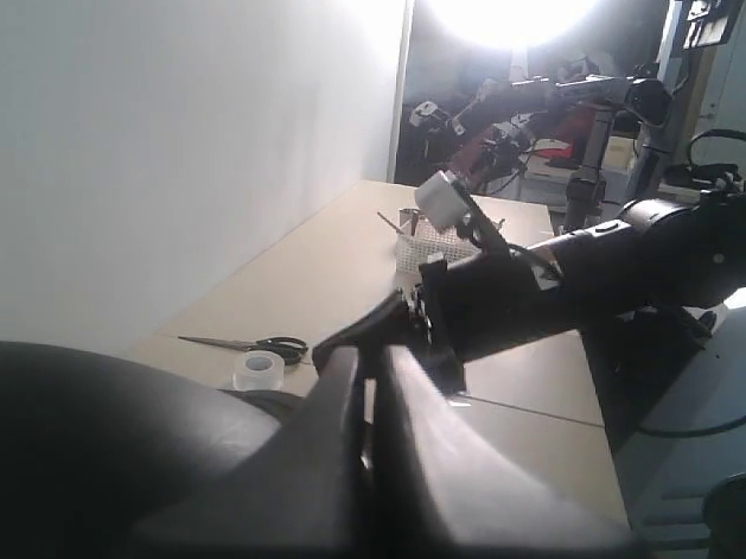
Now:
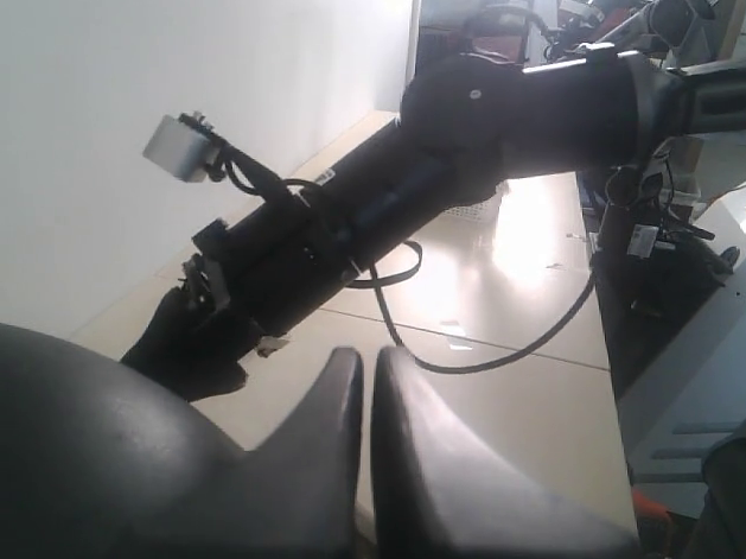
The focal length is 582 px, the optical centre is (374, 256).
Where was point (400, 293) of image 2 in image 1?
hidden
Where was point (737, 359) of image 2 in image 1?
[721, 420]
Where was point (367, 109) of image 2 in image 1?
[353, 179]
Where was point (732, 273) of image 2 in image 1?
[710, 336]
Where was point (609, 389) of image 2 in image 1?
[604, 445]
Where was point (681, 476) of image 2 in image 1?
[674, 542]
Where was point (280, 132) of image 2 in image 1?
[276, 199]
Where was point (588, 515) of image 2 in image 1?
on the gripper
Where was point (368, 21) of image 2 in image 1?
[357, 99]
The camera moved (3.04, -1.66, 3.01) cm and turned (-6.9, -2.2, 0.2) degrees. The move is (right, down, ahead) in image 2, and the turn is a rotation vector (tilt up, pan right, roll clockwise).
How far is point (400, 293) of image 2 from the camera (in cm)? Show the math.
In image 1: hidden, so can't triangulate
Depth: about 85.3 cm
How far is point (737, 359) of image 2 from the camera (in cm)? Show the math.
In image 1: (721, 420)
Lens distortion: small
Without the rotation = (721, 420) rotated by (6.9, 2.2, -0.2) degrees = (743, 348)
Disparity in y = 348 - 359 = -11 px
Pixels from centre = 348 - 256 = 92 px
Depth = (focal length * move down - pixels from centre * move ahead) / disparity = (582 * (-1.66) - 92 * 3.01) / (-11) = (-966.12 - 276.92) / (-11) = -1243.04 / (-11) = 113.0 cm
